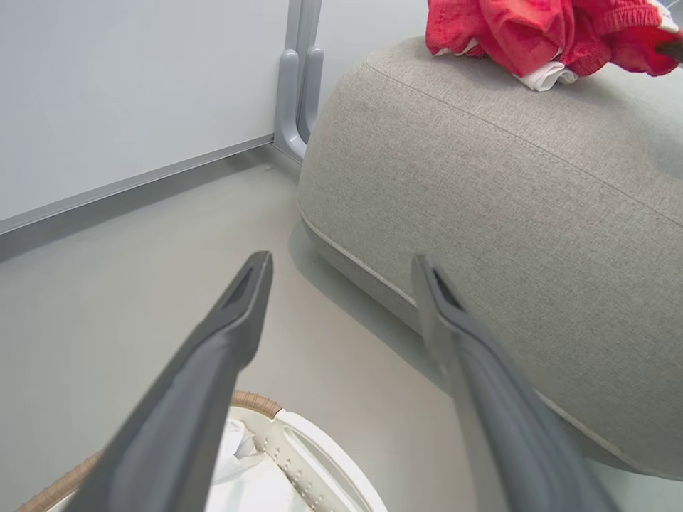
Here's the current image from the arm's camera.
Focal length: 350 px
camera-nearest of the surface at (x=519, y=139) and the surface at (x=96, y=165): The surface at (x=519, y=139).
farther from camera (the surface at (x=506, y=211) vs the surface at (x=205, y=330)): The surface at (x=506, y=211).
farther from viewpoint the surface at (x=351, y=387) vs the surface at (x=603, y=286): The surface at (x=351, y=387).
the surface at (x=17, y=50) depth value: 12.7 inches.
